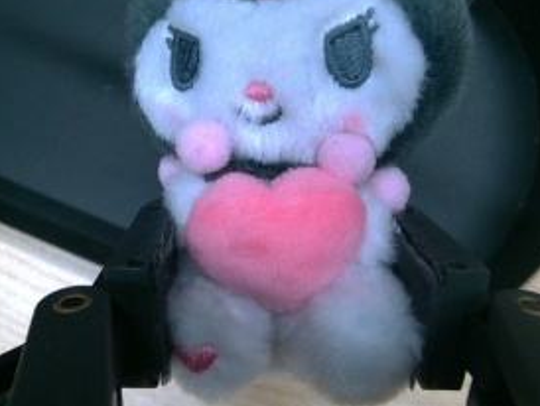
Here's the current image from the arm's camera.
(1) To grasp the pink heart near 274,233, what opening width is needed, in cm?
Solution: about 2.7 cm
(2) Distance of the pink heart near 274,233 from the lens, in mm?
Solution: about 66 mm
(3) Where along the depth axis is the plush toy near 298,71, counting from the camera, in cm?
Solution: about 6.6 cm
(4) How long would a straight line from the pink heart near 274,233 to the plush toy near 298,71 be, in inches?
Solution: about 1.0 in
